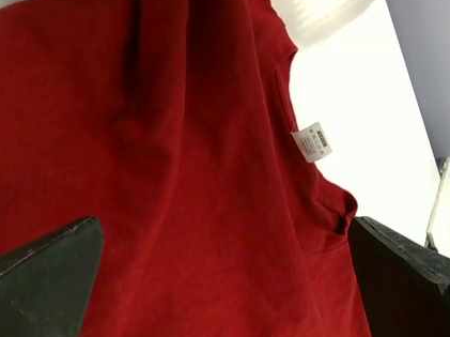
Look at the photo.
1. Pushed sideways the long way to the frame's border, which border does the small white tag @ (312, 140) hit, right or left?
left
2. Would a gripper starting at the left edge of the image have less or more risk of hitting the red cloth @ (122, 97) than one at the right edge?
more
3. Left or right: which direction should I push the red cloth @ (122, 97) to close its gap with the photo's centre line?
right
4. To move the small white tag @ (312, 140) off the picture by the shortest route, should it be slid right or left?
right
